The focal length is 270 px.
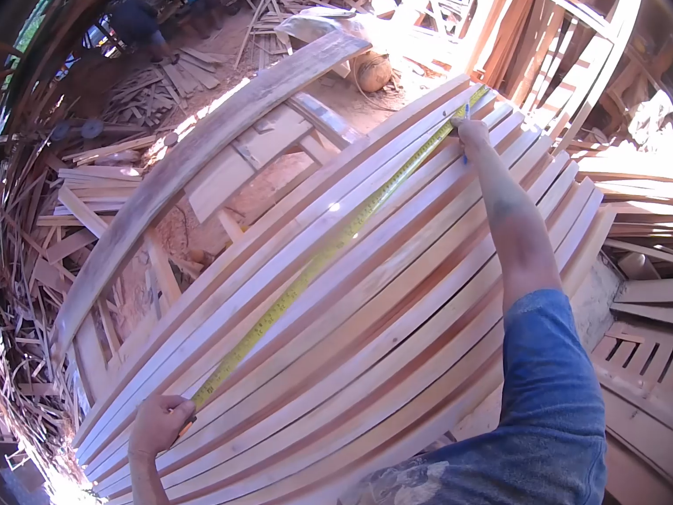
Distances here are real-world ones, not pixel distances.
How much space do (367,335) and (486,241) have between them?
27.9 cm

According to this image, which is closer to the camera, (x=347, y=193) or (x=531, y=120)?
(x=347, y=193)

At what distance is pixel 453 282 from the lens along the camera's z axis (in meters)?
0.440

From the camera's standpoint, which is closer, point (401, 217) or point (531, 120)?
point (401, 217)

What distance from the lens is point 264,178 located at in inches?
68.47

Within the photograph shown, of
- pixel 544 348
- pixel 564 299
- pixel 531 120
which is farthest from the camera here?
pixel 531 120

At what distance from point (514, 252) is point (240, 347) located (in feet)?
1.313

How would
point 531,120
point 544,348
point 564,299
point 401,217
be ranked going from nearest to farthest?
point 544,348, point 564,299, point 401,217, point 531,120

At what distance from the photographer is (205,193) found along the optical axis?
2.516 ft

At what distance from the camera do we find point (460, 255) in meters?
0.451

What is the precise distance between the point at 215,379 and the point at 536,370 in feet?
1.333

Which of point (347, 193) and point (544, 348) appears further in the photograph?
point (347, 193)

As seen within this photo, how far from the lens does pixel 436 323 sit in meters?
0.428

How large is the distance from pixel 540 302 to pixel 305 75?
0.937 metres

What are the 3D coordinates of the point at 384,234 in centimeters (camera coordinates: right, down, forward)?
(8.7, -3.4, 49.1)

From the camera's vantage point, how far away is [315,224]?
533 mm

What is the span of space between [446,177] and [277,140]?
52.0 centimetres

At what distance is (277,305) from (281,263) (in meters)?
0.154

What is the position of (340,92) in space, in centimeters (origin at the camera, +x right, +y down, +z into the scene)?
(2.9, -117.2, 174.0)

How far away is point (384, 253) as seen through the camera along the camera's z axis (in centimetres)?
48.1

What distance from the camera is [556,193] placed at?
17.15 inches

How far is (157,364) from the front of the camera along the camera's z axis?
0.519m

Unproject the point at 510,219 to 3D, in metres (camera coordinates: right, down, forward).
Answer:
(0.235, -0.047, 0.311)
